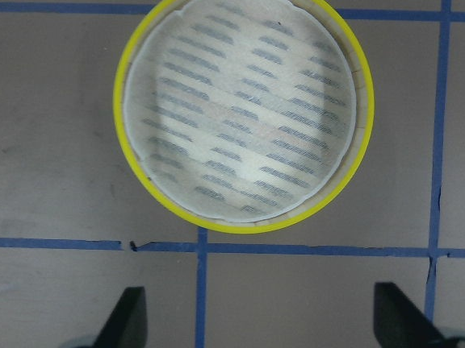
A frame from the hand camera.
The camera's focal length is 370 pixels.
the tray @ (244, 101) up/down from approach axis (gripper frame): Up by 9.0 centimetres.
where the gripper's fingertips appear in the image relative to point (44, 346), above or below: Above.
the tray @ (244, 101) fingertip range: 21.8 centimetres.
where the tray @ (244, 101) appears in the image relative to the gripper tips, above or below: Above.
